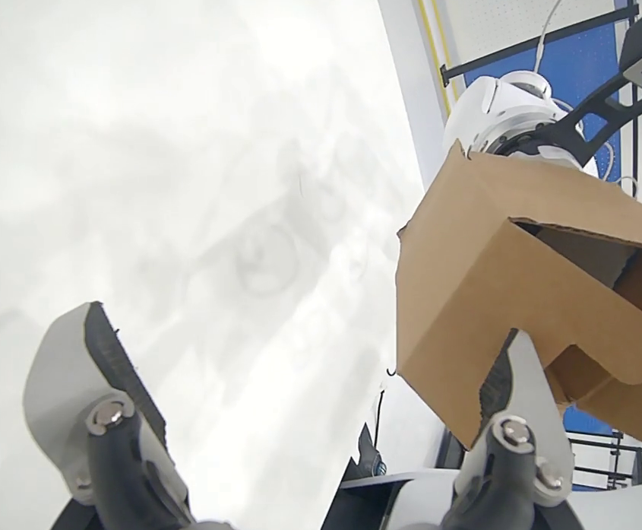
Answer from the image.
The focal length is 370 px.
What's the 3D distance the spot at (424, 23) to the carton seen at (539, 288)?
approximately 297.9cm
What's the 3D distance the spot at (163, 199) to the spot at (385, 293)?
approximately 36.5cm
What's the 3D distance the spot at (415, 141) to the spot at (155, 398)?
approximately 231.4cm
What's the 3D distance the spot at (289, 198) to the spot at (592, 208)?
approximately 26.4cm
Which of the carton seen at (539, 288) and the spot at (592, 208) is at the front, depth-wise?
the carton seen at (539, 288)
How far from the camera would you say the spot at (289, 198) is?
approximately 36.5cm
